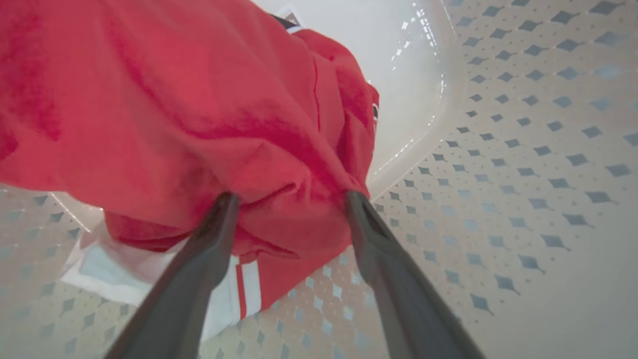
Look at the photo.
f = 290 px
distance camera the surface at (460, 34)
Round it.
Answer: About 0.17 m
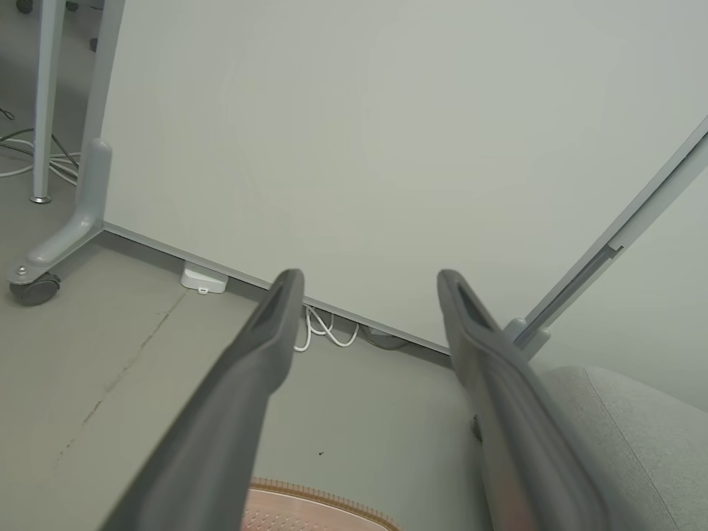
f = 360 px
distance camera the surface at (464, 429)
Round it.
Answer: About 0.83 m
